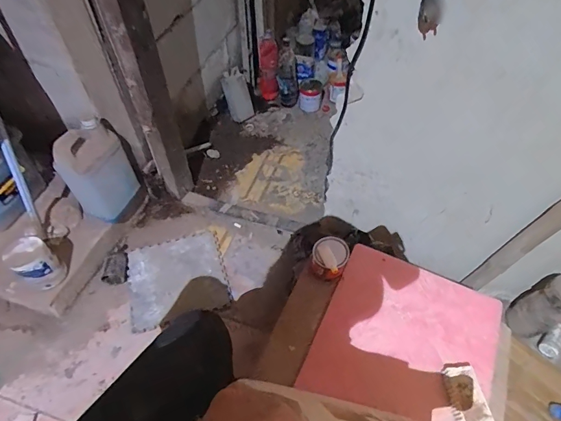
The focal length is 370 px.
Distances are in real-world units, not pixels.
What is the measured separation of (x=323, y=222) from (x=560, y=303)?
0.69 meters

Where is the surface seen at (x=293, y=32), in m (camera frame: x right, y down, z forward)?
(0.068, -0.857, 1.830)

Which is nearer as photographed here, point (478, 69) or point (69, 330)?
point (478, 69)

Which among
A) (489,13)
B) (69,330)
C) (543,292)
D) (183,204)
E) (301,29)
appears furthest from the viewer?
(301,29)

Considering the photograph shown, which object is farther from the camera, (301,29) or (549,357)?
(301,29)

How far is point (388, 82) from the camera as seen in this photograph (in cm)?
75.6

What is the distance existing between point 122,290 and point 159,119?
0.55 metres

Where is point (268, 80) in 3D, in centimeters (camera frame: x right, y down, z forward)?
(-5.1, -58.8, 171.7)

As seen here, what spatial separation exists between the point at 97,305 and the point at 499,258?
3.957 ft

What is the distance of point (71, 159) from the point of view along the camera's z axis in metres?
1.06

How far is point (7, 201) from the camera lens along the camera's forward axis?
1.18 meters

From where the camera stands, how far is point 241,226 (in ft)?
4.39

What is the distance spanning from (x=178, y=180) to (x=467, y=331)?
104.4 cm

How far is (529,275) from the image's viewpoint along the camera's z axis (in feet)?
3.35

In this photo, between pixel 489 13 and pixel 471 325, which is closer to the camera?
pixel 489 13

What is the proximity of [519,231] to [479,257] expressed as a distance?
0.482 feet

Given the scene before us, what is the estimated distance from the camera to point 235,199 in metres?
1.42

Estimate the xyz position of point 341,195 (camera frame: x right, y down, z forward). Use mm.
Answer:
(180, -42, 1068)

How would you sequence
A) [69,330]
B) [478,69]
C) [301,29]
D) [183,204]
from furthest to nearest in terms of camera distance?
[301,29] > [183,204] > [69,330] > [478,69]

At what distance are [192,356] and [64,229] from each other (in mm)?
850

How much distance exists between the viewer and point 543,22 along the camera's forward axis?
0.59 metres

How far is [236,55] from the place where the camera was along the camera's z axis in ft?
5.46

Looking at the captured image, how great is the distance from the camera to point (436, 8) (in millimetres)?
625
